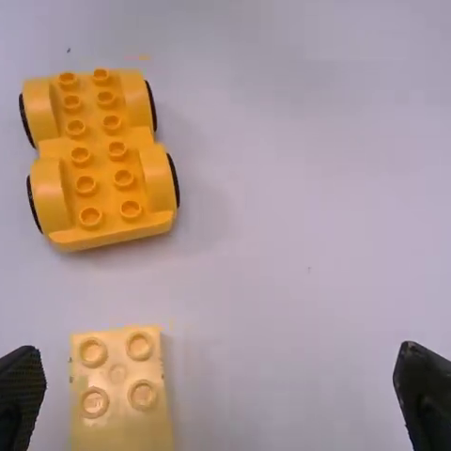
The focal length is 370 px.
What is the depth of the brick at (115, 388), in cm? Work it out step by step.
True size ≈ 3.2 cm
Endpoints: (69, 389), (165, 387)
Size in pixels = √((165 - 69)² + (389 - 387)²) = 96 px
Depth = focal length · true size / size in pixels = 370 · 3.2 / 96 = 12.3 cm
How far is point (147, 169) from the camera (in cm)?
15.1
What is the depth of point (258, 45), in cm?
24.8
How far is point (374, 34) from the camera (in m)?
0.27
